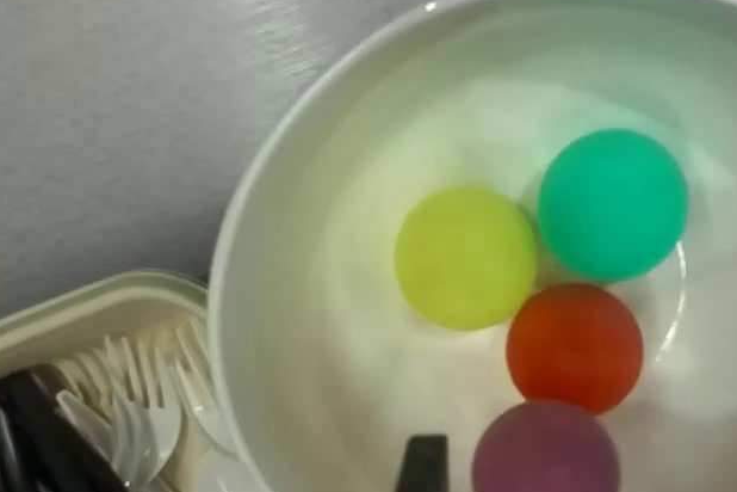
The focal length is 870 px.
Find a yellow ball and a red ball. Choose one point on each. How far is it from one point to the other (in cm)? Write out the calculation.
Yellow ball: pixel (468, 258), depth ~ 24.0 cm
Red ball: pixel (575, 348), depth ~ 24.2 cm
Offset across the image ~ 3.8 cm
Depth offset = 24.2 - 24.0 = 0.2 cm
Distance = sqrt(offset across the image**2 + depth offset**2) = sqrt(3.8**2 + 0.2**2) = 3.8 cm
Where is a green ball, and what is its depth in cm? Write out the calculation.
Location: (612, 203)
Opposite edges: (612, 129), (612, 282)
Apparent span = 282 - 129 = 153 px
Real span ~ 4.0 cm
Distance from the camera = focal length * real span / apparent span = 870 * 4.0 / 153 = 22.7 cm
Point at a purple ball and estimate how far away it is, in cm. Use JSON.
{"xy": [545, 477], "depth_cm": 22.2}
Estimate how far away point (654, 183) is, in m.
0.228
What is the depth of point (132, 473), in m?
0.295
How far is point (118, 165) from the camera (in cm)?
27.0
